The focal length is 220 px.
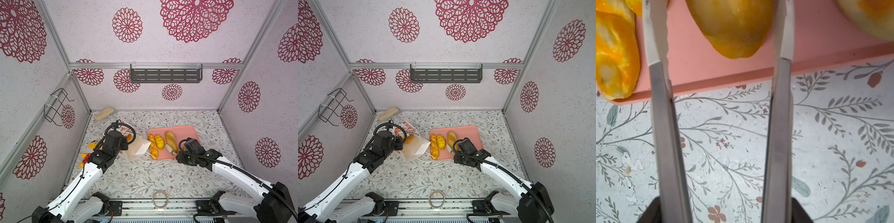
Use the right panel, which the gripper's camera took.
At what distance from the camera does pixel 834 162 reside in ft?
0.62

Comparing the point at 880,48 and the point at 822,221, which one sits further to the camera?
the point at 822,221

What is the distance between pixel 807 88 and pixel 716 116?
0.277 ft

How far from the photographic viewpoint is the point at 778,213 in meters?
0.08

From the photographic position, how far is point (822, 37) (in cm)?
17.2

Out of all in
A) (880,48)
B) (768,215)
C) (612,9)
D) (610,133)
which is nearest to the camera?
(768,215)

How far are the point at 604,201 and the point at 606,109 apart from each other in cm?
10.4

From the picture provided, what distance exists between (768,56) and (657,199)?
0.438ft

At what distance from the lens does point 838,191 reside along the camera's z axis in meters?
0.19

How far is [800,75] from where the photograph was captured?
0.18 meters

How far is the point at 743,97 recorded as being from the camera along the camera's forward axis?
0.20m

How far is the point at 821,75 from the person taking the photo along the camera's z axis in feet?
0.59

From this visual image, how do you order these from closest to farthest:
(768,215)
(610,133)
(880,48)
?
(768,215)
(880,48)
(610,133)

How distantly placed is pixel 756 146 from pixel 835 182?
67mm

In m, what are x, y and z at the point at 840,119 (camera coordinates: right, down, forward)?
(0.074, 0.004, 0.181)

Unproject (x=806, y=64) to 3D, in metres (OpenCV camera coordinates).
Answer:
(0.048, -0.036, 0.178)

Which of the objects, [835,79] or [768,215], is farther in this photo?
[835,79]

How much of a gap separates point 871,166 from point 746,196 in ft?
0.35

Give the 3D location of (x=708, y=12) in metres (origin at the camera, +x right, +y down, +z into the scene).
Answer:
(-0.025, -0.063, 0.142)

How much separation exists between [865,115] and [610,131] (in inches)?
10.02

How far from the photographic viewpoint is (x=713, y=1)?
0.14 m

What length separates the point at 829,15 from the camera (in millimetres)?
168

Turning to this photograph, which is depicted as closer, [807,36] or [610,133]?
[807,36]
